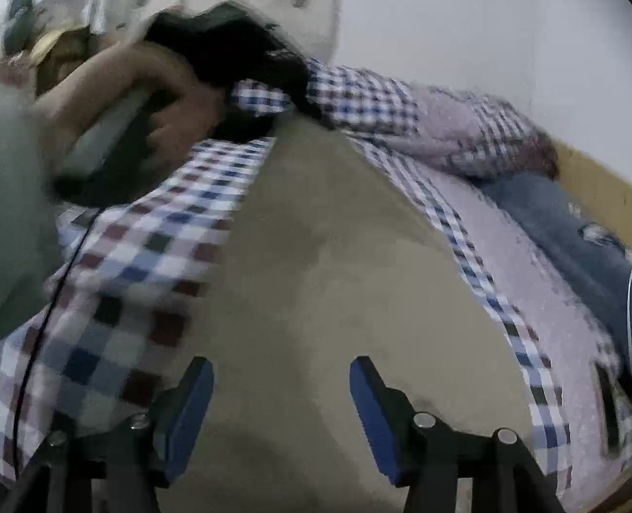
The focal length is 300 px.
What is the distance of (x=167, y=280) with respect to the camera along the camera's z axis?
22.5 centimetres

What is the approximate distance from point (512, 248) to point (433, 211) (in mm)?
232

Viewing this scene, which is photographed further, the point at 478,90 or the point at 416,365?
the point at 478,90

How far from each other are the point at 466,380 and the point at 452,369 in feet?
0.06

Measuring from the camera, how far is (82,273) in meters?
0.20

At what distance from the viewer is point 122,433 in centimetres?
5.7

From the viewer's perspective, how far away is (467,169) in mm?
929

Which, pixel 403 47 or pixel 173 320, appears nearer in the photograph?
pixel 173 320

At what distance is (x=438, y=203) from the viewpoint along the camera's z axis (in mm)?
612

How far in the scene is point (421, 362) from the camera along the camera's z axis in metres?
0.22

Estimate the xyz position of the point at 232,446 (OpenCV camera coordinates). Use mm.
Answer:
(-44, 103, 133)

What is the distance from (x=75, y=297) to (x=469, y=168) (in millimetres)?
1113

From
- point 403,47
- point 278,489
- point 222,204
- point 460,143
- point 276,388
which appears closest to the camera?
point 278,489

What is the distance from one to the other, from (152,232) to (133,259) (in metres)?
0.04

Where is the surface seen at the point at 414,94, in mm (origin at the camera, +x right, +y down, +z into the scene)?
(341, -546, 851)

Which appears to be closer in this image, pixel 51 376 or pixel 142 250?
pixel 51 376

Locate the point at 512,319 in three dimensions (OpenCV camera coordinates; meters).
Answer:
(0.261, 0.074, 0.321)

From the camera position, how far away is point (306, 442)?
14.7 cm

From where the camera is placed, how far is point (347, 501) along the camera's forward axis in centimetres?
12.2

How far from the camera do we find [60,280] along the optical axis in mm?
184

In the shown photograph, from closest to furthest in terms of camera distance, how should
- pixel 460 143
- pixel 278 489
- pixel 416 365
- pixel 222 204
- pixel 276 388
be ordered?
pixel 278 489 → pixel 276 388 → pixel 416 365 → pixel 222 204 → pixel 460 143

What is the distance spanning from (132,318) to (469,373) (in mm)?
281

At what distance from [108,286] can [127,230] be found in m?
0.08
